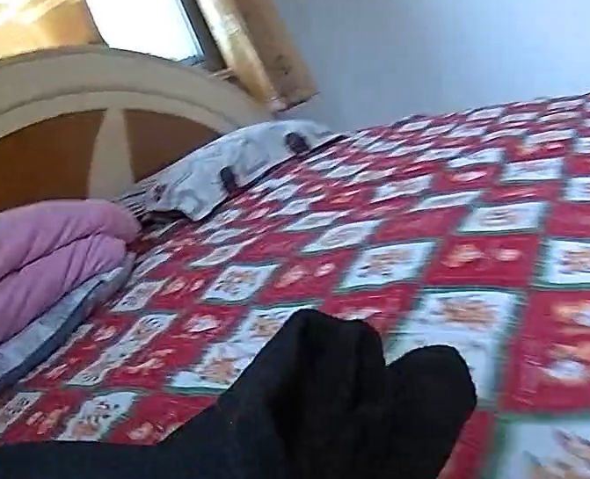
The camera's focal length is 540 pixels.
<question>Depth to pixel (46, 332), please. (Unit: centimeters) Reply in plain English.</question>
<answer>Somewhere near 71.6cm.</answer>
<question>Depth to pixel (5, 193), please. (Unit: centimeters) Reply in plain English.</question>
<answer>Somewhere near 110.1cm.</answer>
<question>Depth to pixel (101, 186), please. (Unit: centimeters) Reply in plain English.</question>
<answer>Somewhere near 131.5cm.</answer>
